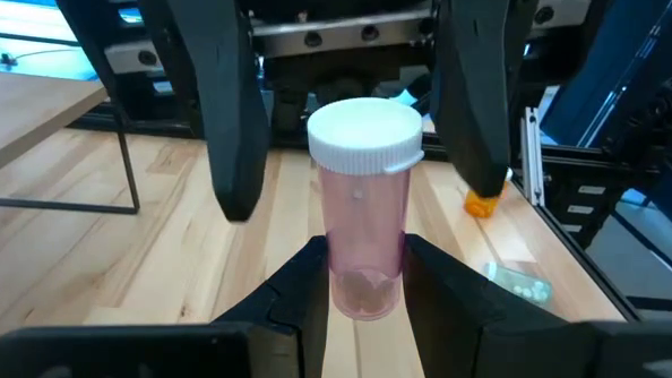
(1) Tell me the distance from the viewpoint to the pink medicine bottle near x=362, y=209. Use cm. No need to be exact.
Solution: 9
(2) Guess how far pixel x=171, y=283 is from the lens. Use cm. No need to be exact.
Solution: 33
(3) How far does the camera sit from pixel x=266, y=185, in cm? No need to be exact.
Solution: 49
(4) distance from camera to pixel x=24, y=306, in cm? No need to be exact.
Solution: 29
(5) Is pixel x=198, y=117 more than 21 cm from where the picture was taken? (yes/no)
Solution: No.
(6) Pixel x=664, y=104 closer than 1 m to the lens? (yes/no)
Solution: Yes.
